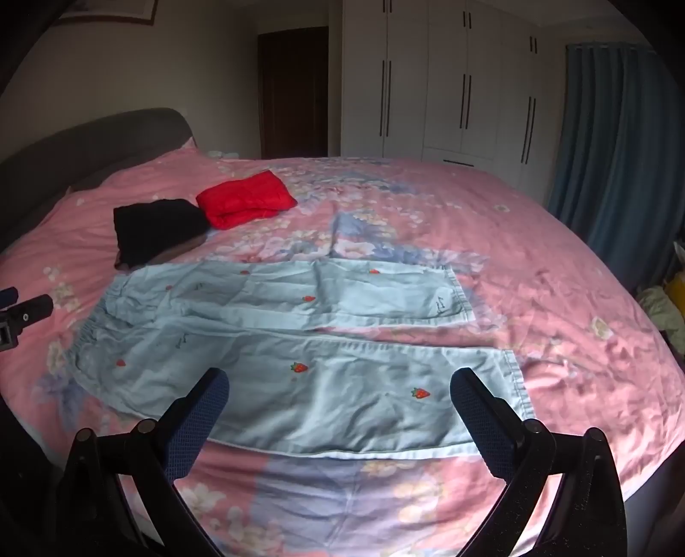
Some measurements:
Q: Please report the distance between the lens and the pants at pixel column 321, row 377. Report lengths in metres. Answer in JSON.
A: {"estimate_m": 0.290}
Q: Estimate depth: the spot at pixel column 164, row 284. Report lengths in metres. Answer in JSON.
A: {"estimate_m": 0.422}
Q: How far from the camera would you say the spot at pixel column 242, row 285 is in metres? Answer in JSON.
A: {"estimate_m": 0.403}
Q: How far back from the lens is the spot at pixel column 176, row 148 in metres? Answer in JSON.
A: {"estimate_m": 1.145}
